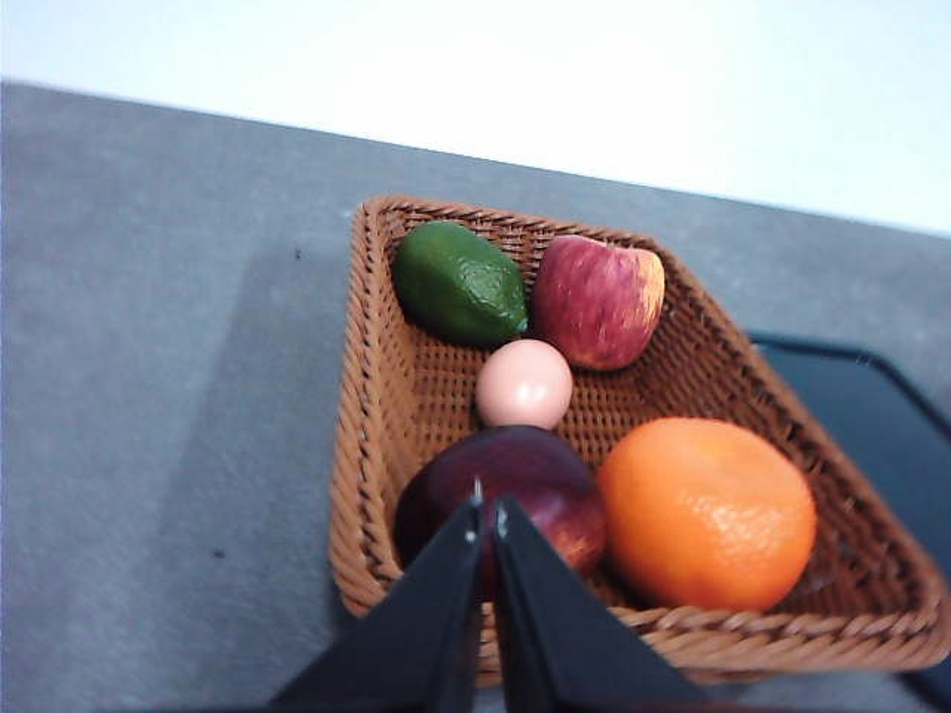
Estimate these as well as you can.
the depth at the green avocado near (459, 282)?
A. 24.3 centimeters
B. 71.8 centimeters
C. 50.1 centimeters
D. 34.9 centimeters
D
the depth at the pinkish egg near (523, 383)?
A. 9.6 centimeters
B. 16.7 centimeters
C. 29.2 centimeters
C
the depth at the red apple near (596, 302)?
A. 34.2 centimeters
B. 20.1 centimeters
A
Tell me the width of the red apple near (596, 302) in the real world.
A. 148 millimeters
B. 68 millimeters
B
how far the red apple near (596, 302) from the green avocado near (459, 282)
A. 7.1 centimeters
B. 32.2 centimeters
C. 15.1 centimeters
A
